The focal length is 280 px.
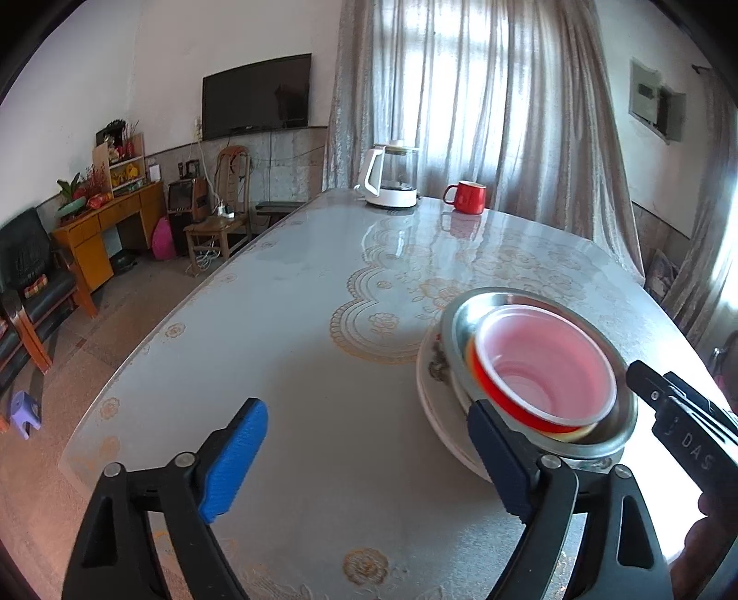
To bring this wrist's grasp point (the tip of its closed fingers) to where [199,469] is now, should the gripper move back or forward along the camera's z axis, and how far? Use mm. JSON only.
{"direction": "back", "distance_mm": 69}

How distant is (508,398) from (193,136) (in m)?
2.778

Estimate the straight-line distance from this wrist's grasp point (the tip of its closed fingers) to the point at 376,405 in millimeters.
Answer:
92

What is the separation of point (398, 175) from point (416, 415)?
617 mm

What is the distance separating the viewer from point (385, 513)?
0.485 ft

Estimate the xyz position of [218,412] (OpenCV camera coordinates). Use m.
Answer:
(-0.118, 0.072, 0.196)

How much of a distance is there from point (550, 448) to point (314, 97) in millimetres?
2194

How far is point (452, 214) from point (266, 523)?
0.754 meters

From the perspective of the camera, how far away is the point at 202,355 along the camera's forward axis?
244mm

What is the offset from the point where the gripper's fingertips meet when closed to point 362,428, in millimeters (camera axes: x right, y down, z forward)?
(-3, 44, 69)

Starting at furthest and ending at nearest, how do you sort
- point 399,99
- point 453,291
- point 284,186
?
point 284,186
point 399,99
point 453,291

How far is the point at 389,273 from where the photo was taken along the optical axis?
1.289 feet

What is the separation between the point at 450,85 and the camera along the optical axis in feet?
4.109

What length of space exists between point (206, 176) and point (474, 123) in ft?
6.970

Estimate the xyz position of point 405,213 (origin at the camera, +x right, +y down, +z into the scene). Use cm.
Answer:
(9.7, -26.5, 65.4)

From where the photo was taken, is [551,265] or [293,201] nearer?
[551,265]

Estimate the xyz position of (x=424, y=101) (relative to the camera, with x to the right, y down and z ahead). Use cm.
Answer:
(36.6, -138.9, 135.7)

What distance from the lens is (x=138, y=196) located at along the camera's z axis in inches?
69.67

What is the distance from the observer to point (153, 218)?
203.1cm

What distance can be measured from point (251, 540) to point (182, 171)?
9.210ft

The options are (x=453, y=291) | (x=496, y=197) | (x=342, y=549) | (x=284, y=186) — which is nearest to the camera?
(x=342, y=549)

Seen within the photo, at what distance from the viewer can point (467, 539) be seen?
0.424 feet

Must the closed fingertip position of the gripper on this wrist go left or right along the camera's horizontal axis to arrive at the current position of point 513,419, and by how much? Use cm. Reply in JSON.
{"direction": "right", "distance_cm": 7.8}

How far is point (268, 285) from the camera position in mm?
350

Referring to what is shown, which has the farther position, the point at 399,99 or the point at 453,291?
the point at 399,99

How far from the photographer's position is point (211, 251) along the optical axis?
78.15 inches

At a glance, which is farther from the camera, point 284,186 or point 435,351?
point 284,186
